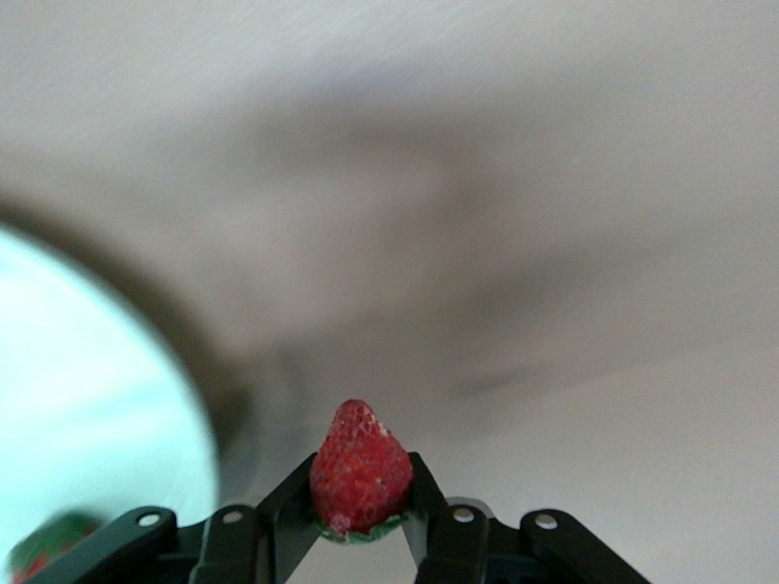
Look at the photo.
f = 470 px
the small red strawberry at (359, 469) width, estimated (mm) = 27
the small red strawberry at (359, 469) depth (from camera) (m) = 0.12
